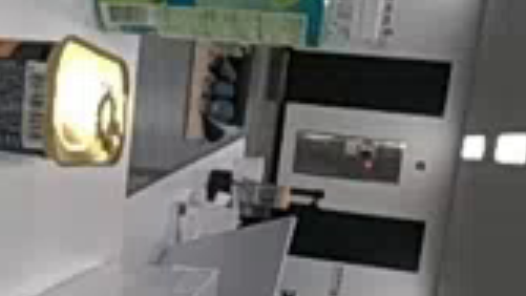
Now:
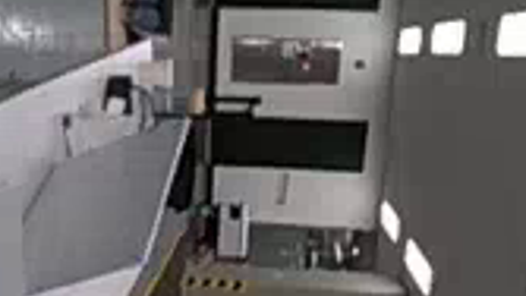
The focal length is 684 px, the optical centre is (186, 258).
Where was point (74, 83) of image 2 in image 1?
[185, 174]
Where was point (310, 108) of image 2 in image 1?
[368, 204]
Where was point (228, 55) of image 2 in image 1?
[292, 147]
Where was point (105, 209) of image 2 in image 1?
[221, 292]
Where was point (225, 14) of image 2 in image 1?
[292, 109]
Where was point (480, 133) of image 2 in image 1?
out of view
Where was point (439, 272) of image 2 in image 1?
out of view
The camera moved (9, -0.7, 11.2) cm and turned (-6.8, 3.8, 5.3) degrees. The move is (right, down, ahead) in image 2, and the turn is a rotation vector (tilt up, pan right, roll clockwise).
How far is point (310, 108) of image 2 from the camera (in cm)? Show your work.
In image 1: (368, 204)
Lens distortion: small
Without the rotation = (368, 204) rotated by (6.8, -3.8, -5.3) degrees = (313, 108)
Parallax in x = 313 - 310 = 3 px, too small to triangulate
Depth: about 1060.6 cm
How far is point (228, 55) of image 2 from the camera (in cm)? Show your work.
In image 1: (292, 147)
Lens distortion: small
Without the rotation = (292, 147) rotated by (6.8, -3.8, -5.3) degrees = (234, 55)
Parallax in x = 234 - 228 = 6 px, too small to triangulate
Depth: about 1060.0 cm
